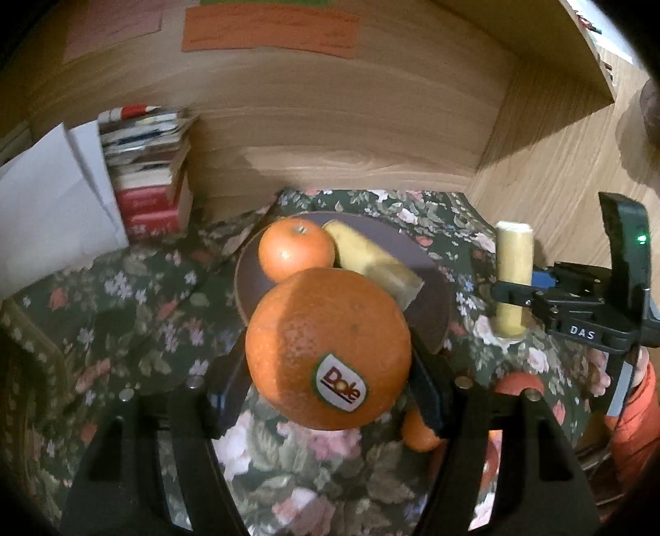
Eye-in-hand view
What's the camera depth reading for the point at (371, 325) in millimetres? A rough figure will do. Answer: 80 mm
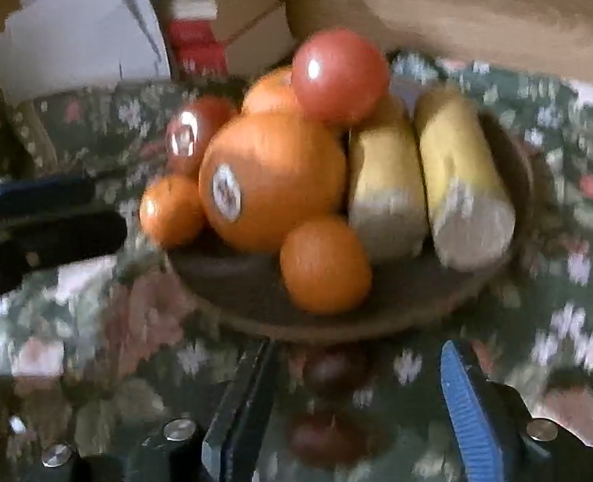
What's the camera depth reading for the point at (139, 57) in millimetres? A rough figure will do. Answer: 347 mm
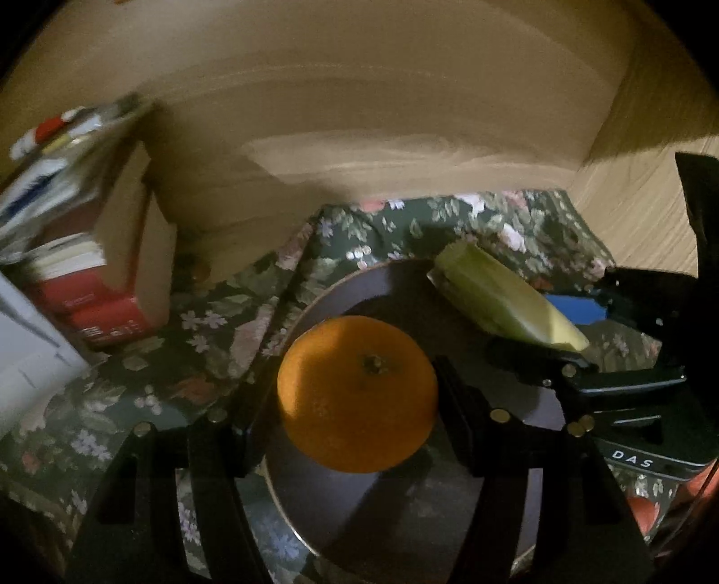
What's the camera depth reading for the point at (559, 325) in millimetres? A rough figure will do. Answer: 112 mm
